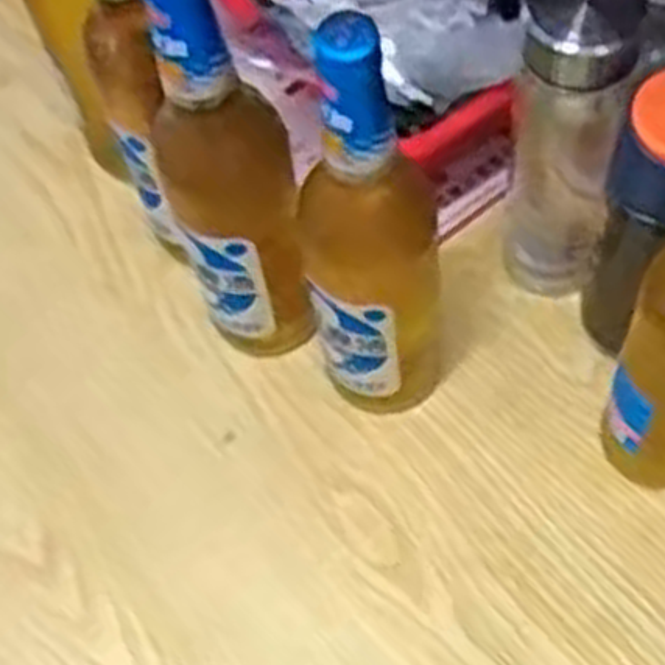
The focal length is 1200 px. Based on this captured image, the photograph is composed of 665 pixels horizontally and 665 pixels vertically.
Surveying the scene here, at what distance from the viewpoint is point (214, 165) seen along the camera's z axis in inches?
25.45

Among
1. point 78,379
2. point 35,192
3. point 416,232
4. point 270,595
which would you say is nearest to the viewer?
point 416,232

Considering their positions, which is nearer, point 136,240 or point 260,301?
point 260,301

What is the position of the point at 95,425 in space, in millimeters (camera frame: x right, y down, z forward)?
(-146, 60, 767)

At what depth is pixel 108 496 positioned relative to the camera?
74.3cm

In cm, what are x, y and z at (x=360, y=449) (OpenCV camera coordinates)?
(1.7, 7.2, 74.6)

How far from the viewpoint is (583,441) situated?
73.1 centimetres

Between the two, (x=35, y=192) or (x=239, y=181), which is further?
(x=35, y=192)

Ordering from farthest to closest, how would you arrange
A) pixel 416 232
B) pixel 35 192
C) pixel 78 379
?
pixel 35 192 > pixel 78 379 > pixel 416 232

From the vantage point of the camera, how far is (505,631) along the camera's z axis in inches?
27.18

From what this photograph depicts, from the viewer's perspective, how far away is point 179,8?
56.3 cm

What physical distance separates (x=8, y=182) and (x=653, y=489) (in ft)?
1.61

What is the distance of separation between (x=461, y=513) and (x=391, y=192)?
0.742 feet

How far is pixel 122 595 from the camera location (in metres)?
0.72

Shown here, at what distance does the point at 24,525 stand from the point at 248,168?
264mm

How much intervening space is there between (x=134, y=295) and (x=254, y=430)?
0.13 m

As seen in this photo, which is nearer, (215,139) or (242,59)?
(215,139)

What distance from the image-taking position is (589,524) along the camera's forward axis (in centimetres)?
71.2

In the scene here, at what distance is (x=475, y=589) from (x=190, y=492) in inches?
7.19

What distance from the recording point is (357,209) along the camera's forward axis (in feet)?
1.95

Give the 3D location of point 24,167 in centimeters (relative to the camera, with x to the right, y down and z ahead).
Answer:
(-21.1, -11.0, 88.7)

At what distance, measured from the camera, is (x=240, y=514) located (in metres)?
0.73

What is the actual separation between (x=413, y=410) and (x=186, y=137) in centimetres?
22.4
